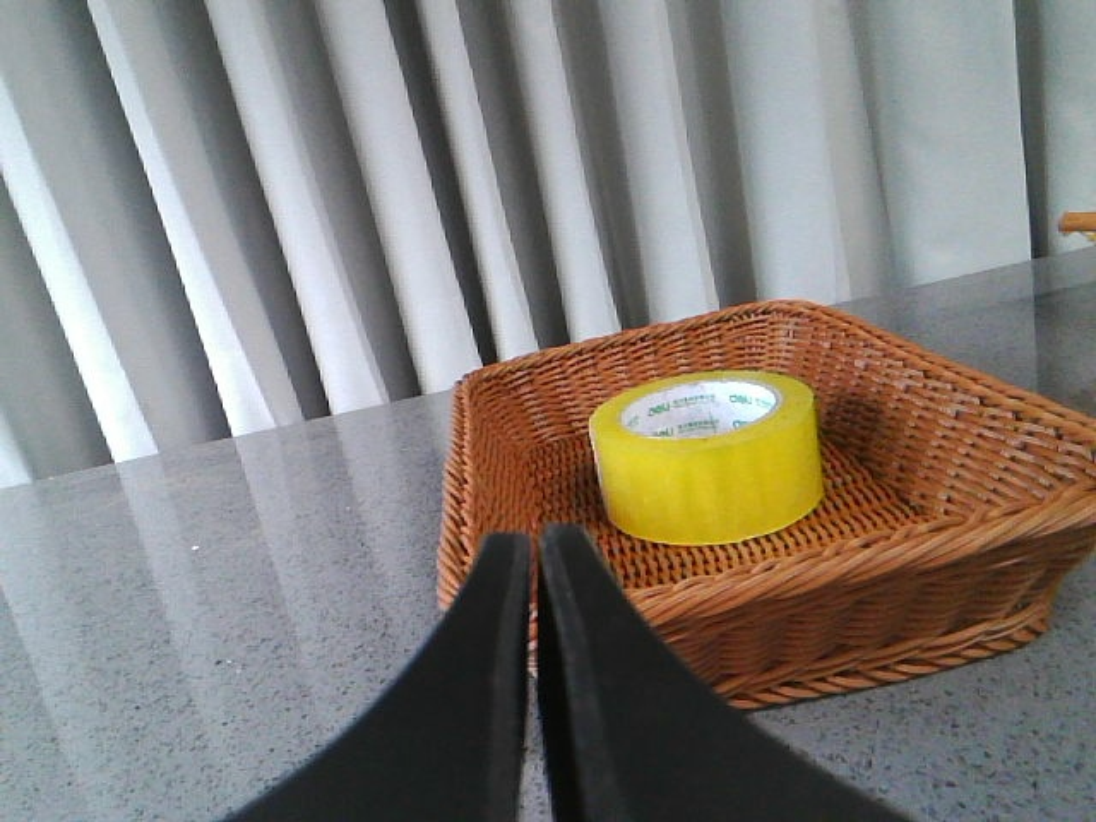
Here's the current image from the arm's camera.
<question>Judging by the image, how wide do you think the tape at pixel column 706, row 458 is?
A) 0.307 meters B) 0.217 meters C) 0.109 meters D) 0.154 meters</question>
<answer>C</answer>
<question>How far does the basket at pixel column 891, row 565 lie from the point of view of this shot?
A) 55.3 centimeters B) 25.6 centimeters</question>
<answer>B</answer>
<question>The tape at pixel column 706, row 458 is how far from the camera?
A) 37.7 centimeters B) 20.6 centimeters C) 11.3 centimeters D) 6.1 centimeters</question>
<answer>A</answer>
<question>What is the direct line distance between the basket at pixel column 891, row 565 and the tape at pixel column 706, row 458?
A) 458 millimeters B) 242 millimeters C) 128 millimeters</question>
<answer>C</answer>
